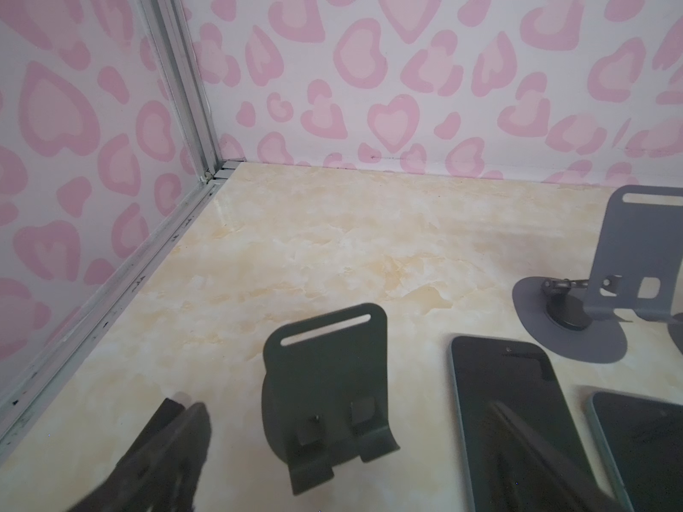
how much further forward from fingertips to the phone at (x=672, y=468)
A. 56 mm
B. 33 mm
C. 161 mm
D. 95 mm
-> B
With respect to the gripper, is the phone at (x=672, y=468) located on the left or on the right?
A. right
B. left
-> A
